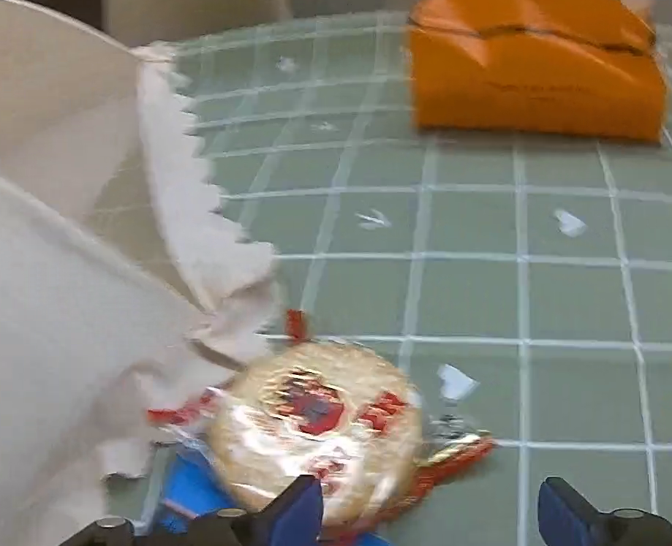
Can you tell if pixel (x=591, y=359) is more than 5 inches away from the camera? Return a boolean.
true
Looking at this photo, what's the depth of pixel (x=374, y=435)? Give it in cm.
18.0 centimeters
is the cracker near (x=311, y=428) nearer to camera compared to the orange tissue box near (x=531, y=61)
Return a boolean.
true
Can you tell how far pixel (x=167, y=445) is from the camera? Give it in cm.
22.2 centimeters
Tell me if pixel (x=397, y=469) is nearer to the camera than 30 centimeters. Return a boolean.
true
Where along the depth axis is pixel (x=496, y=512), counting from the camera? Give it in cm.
17.3 centimeters
